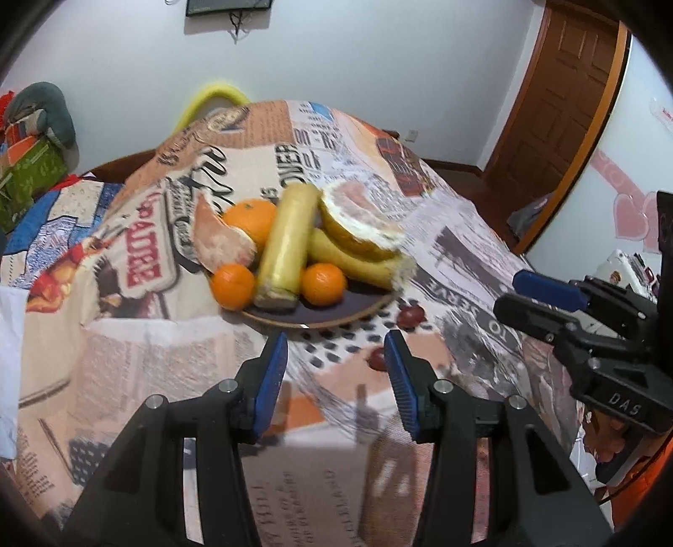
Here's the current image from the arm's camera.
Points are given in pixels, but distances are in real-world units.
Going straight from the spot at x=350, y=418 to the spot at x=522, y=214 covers one hundred eighty-four centimetres.
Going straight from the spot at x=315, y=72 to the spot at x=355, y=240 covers one hundred thirty-six centimetres.
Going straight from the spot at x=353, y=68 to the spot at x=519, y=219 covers one hundred forty-two centimetres.
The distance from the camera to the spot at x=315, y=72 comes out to one hundred eight centimetres.
